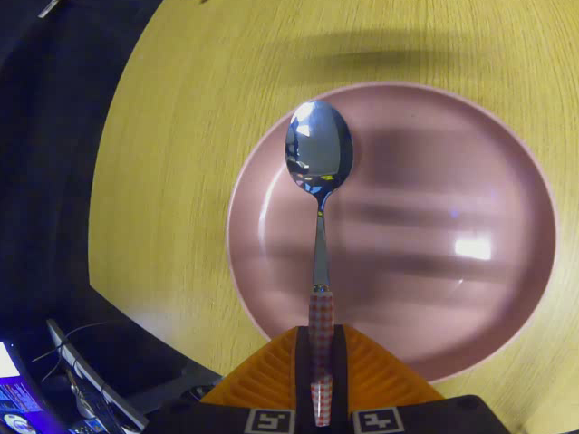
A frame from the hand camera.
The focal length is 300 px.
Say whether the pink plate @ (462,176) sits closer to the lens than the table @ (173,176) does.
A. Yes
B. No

A

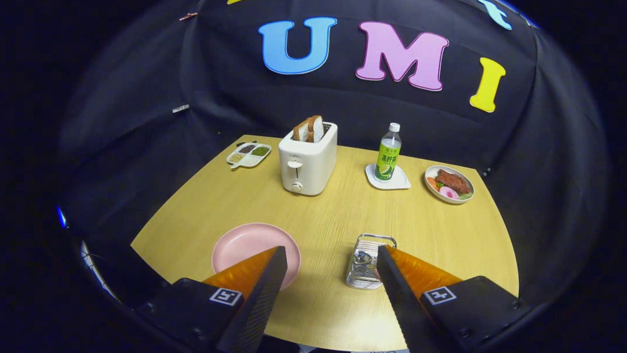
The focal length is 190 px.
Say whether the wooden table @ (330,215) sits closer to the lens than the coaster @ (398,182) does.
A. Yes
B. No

A

